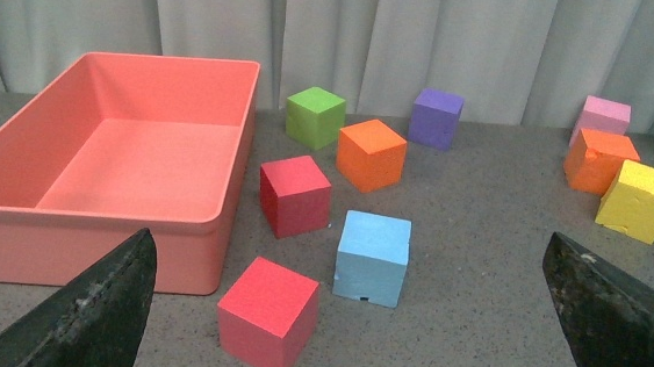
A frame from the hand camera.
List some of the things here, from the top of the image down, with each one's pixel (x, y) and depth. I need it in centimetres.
- pink cube: [599, 114], 64.6 cm
- green cube: [315, 116], 62.8 cm
- purple cube: [435, 117], 65.4 cm
- orange cube: [371, 155], 54.2 cm
- orange cube: [595, 158], 57.5 cm
- red cube: [295, 194], 47.0 cm
- light blue cube: [372, 260], 40.4 cm

